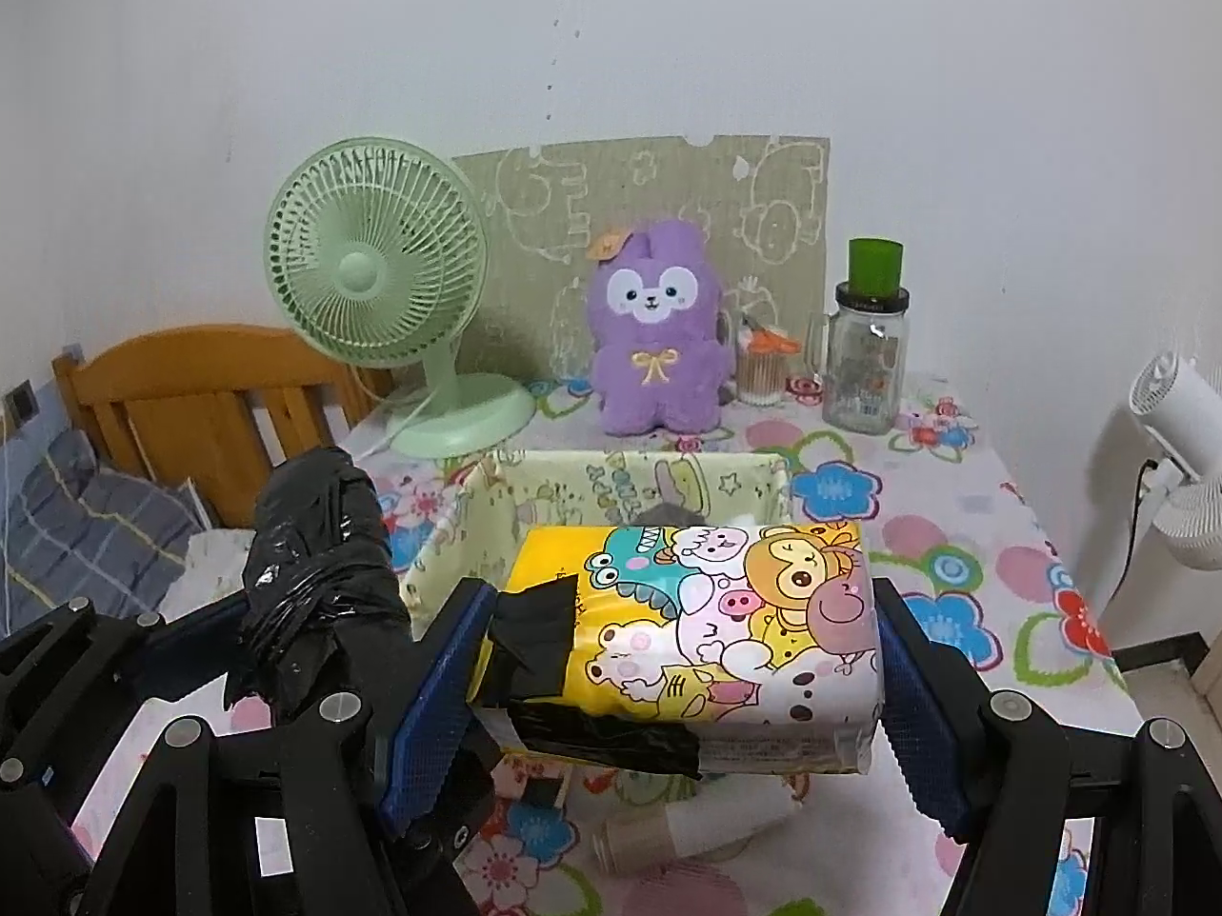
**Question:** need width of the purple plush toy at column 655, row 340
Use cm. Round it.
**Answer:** Approx. 13 cm.

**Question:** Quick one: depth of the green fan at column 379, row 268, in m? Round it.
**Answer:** Approx. 0.43 m.

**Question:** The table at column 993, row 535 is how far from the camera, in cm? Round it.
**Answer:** Approx. 42 cm.

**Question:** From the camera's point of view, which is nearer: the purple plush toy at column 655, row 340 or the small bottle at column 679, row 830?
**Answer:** The small bottle.

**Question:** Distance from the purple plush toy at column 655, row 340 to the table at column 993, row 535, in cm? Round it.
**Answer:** Approx. 35 cm.

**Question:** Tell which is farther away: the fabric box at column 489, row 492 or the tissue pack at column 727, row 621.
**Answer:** The fabric box.

